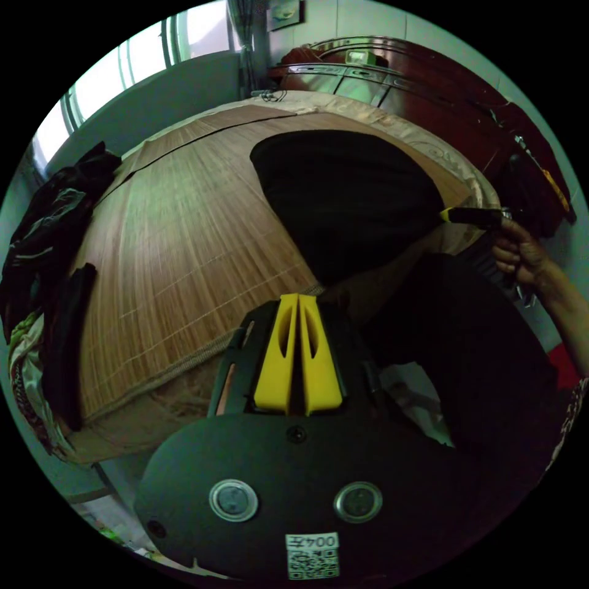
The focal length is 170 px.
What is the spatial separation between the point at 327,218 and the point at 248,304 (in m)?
0.151

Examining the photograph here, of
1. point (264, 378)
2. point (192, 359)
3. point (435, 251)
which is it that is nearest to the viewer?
point (264, 378)

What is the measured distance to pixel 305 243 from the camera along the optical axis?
209 millimetres

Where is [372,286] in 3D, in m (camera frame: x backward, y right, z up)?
(-0.233, 0.106, 0.018)

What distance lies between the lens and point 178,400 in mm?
169

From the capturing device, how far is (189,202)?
27.1 centimetres

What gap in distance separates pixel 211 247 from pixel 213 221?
0.190 ft

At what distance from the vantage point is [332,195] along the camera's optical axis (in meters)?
0.232

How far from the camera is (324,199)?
9.00 inches

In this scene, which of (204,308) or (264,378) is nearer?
(264,378)

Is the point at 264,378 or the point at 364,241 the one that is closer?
the point at 264,378

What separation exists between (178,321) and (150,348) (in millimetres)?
57

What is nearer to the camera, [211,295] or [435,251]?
[211,295]

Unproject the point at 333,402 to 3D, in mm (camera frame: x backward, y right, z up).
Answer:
(-61, 14, -41)

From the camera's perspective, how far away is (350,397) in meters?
0.061

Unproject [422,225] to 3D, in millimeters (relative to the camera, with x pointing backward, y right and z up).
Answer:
(-222, 203, 120)

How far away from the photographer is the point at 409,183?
0.253m

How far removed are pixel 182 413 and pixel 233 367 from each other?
212mm

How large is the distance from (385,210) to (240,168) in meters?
0.321

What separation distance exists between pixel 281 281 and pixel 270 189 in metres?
0.159

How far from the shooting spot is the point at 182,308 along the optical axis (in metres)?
0.189

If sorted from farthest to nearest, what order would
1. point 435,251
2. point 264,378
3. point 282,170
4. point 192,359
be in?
point 435,251 → point 282,170 → point 192,359 → point 264,378

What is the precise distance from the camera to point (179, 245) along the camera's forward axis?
9.01 inches
